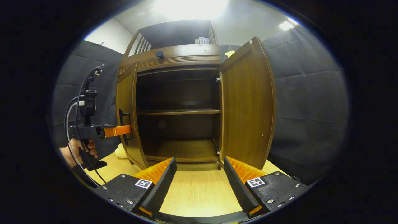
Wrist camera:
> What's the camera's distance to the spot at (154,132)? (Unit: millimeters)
Roughly 769 mm from the viewpoint.
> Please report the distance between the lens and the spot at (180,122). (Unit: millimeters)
I'd say 785 mm.
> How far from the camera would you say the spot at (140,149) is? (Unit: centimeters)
Depth: 22.7 cm.
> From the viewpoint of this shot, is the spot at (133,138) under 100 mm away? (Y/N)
N
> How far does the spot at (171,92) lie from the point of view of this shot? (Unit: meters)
About 0.727 m from the camera.
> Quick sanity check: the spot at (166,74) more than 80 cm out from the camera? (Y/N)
N
